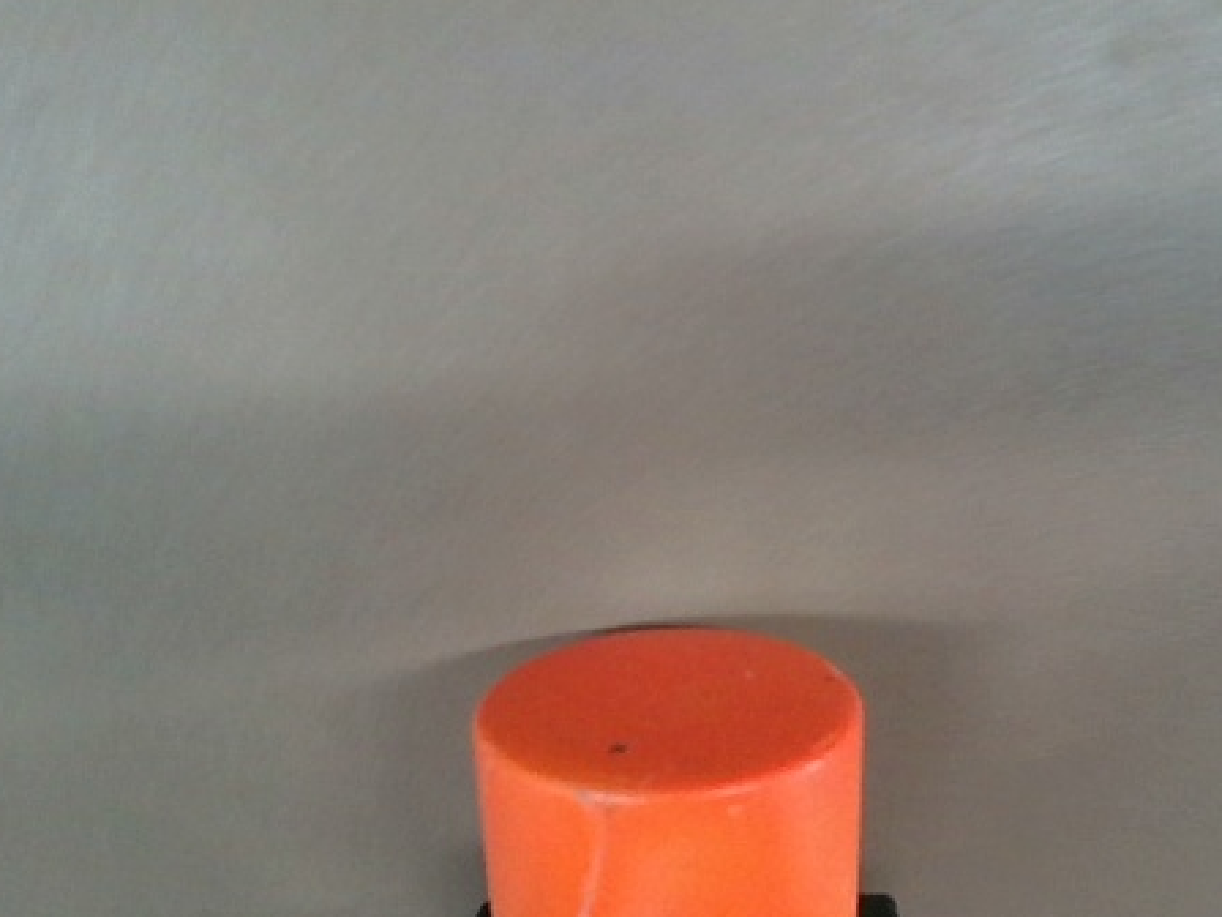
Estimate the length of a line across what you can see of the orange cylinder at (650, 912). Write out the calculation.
True size ≈ 4.1 cm
Opposite edges: (495, 912), (855, 912)
Size in the image = 855 - 495 = 360 px
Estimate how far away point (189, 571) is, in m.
0.142
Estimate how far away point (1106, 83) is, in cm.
13.7
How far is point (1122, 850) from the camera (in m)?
0.171
